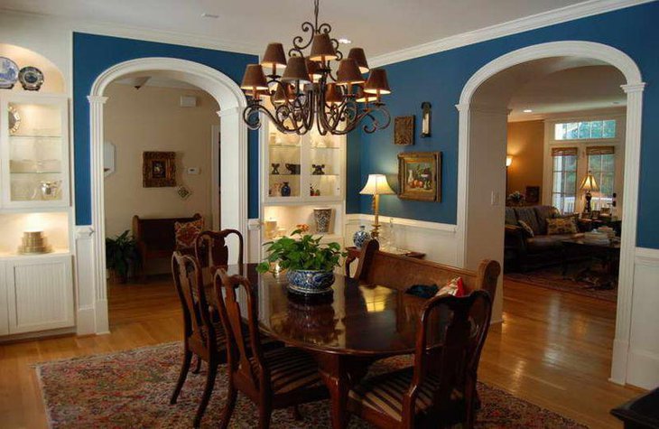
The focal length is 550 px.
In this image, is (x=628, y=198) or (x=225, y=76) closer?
(x=628, y=198)

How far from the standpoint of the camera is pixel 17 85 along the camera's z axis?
15.5 feet

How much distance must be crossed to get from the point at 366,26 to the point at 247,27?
1.02 metres

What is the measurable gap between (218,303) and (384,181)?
3.32 metres

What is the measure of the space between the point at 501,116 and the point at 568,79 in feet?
8.13

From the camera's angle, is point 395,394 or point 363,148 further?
point 363,148

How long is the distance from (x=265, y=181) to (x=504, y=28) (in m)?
2.64

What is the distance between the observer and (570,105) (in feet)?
31.6

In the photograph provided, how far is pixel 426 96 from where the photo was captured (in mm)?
5402

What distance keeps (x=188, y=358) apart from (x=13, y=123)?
8.69 feet

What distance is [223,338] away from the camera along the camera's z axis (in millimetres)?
3275

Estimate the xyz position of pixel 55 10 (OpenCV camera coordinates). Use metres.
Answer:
(-2.14, -1.59, 4.33)

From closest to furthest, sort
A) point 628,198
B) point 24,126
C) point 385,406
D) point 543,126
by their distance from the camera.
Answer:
1. point 385,406
2. point 628,198
3. point 24,126
4. point 543,126

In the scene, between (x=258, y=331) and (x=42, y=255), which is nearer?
(x=258, y=331)

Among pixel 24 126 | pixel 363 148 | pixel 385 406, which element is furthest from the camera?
pixel 363 148

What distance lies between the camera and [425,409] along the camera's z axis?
2359 millimetres

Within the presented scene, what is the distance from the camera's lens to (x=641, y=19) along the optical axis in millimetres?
3727

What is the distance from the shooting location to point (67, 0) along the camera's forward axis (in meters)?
4.04

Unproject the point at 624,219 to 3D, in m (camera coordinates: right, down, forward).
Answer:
(2.05, 0.03, 3.86)

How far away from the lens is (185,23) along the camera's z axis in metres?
4.67

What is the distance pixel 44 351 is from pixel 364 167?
367 centimetres

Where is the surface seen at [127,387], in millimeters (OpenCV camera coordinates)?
(-1350, 1160, 3711)

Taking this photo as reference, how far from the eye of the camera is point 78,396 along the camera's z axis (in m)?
3.56
